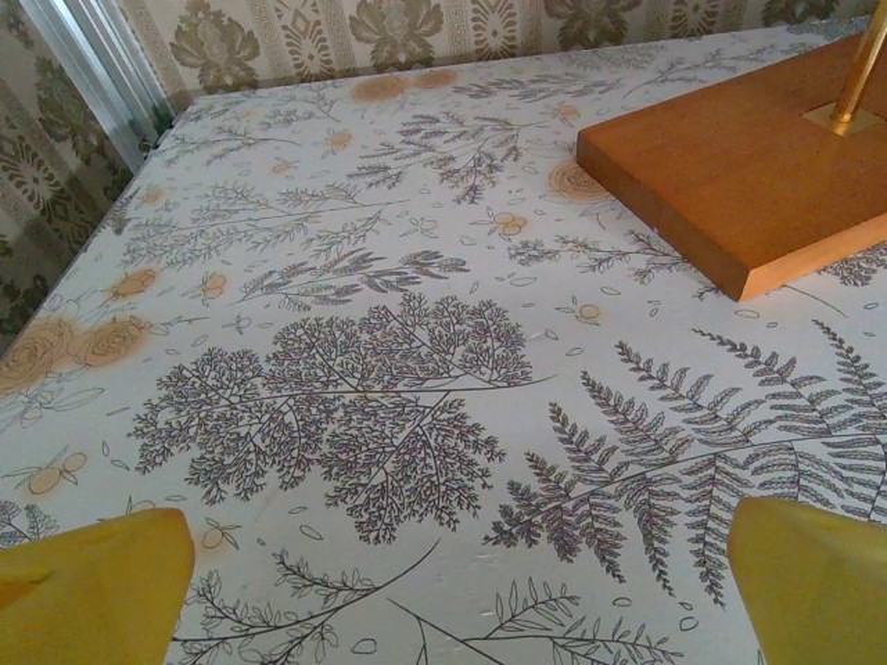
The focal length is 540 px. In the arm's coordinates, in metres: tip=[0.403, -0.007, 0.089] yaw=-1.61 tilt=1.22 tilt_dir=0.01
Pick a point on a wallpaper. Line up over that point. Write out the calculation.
Wallpaper: pixel (63, 172)
Where the gripper would land: (491, 642)
Offset right in the image ≈ -0.284 m
Offset up in the image ≈ 0.303 m
Image right, in the arm's axes = (cos(yaw), sin(yaw)) = (cos(-1.61), sin(-1.61)) = (-0.039, -0.999)
Image up, in the arm's axes = (-sin(yaw), cos(yaw)) = (0.999, -0.039)
Move = offset right × image right + offset up × image up = -0.284 × (-0.039, -0.999) + 0.303 × (0.999, -0.039) = (0.314, 0.272) m
Target = tip + move = (0.403, -0.007) + (0.314, 0.272) = (0.717, 0.265) m
Distance to move = √(0.314² + 0.272²) = 0.415 m
Lined up before the move (within 0.02 m)? 0.415 ≥ 0.02, so no
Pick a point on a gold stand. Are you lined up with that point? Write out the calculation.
Gold stand: pixel (762, 194)
Where the gripper would land: (491, 642)
Offset right in the image ≈ 0.124 m
Offset up in the image ≈ 0.155 m
Image right, in the arm's axes = (cos(yaw), sin(yaw)) = (cos(-1.61), sin(-1.61)) = (-0.039, -0.999)
Image up, in the arm's axes = (-sin(yaw), cos(yaw)) = (0.999, -0.039)
Move = offset right × image right + offset up × image up = 0.124 × (-0.039, -0.999) + 0.155 × (0.999, -0.039) = (0.150, -0.130) m
Target = tip + move = (0.403, -0.007) + (0.150, -0.130) = (0.553, -0.137) m
Distance to move = √(0.150² + (-0.130)²) = 0.198 m
Lined up (within 0.02 m)? 0.198 ≥ 0.02, so no
